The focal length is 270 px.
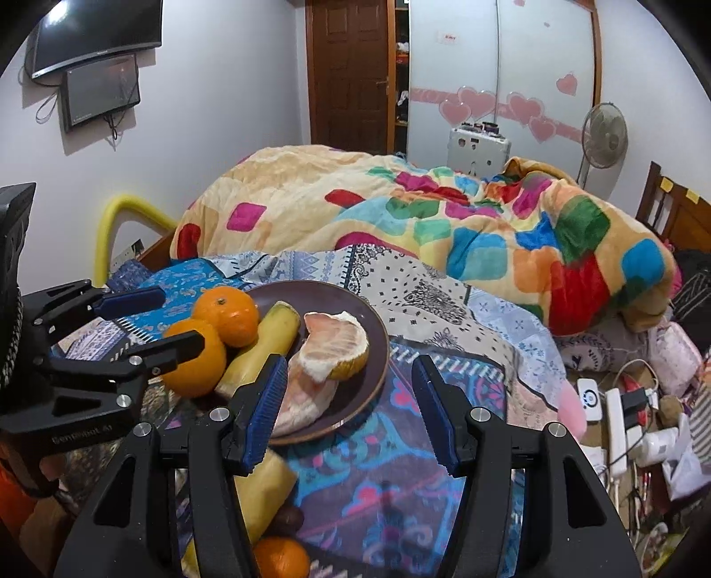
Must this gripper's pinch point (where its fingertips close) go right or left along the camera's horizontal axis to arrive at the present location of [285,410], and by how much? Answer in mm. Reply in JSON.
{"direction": "left", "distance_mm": 44}

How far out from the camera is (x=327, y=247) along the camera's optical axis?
0.47 m

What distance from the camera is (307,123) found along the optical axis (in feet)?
7.80

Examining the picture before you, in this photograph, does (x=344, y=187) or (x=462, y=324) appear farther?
(x=344, y=187)

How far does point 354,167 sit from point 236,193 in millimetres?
381

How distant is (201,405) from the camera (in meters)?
0.19

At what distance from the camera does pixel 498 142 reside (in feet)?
3.96

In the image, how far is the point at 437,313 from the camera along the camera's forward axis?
12.23 inches

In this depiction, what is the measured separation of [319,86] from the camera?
208.5 cm

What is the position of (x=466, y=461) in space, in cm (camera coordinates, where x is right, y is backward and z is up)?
(3.3, -6.0, -4.6)

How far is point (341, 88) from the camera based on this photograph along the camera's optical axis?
2045mm

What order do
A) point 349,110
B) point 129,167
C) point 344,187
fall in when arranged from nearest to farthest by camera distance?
point 344,187, point 129,167, point 349,110

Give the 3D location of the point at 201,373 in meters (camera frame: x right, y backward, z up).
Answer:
(-0.107, -0.176, -0.057)

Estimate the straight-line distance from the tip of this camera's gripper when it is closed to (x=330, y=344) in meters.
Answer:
0.07

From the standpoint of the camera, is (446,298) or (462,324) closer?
(462,324)

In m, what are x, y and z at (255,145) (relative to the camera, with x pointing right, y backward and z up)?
(-0.724, -1.857, 1.179)

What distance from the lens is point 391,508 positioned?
14.6 centimetres

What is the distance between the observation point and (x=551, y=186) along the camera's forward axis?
0.53 m

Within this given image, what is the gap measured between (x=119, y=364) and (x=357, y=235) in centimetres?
40.2

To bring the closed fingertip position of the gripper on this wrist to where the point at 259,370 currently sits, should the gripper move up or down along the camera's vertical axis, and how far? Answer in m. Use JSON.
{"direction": "down", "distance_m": 0.022}

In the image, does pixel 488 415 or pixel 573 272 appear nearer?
pixel 488 415

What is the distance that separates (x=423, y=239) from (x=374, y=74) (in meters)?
2.32

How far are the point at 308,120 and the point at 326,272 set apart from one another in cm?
259.4

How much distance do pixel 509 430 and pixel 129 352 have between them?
166mm

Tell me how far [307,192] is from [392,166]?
39.5 cm

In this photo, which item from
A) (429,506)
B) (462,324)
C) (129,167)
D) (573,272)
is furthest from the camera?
(129,167)

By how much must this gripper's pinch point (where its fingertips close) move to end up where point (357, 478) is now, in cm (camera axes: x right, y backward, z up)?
(0.6, -3.8, -9.5)
